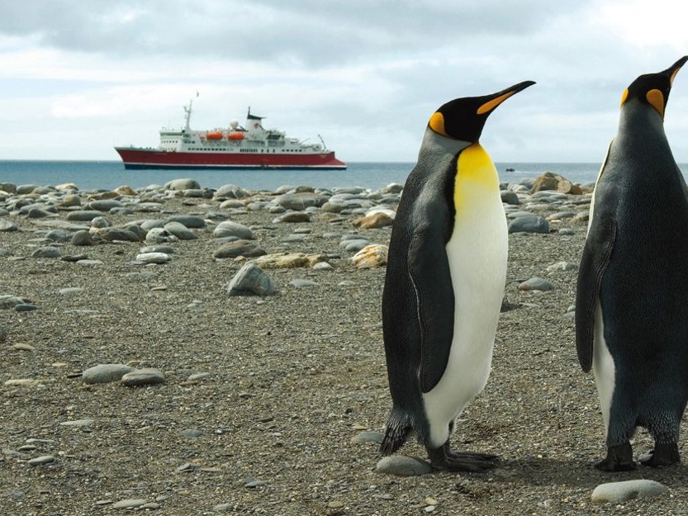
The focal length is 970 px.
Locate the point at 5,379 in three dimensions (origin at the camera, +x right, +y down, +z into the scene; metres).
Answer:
(-1.53, 0.55, 4.38)

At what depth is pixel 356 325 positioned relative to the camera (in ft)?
17.7

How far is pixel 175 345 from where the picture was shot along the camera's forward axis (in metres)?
5.00

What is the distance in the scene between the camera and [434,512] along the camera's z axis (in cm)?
276

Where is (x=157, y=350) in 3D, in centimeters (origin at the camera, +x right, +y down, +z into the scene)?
(-95, 47, 491)

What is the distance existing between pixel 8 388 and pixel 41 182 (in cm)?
5286

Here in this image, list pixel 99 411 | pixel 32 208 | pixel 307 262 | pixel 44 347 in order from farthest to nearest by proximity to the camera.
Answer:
pixel 32 208
pixel 307 262
pixel 44 347
pixel 99 411

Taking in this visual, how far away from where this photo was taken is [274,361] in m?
4.64

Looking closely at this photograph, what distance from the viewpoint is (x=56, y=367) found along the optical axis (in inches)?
181

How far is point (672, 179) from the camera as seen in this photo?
315 centimetres

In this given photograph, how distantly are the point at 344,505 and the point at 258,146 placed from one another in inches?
2594

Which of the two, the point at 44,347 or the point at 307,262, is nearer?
the point at 44,347

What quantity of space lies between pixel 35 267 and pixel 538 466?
17.9 feet

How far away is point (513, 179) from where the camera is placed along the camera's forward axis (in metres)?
53.5

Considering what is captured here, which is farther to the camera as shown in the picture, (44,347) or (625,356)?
(44,347)

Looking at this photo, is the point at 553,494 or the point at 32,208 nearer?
the point at 553,494

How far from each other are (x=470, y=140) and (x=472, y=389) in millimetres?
826

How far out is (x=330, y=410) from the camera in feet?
12.6

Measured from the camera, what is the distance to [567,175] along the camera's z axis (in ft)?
252

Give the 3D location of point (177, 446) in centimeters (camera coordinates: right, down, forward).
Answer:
(-60, 68, 348)

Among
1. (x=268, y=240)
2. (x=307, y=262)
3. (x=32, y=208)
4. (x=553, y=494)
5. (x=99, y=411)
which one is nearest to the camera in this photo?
(x=553, y=494)

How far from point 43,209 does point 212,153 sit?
53.4 meters

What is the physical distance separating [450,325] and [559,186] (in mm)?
13594
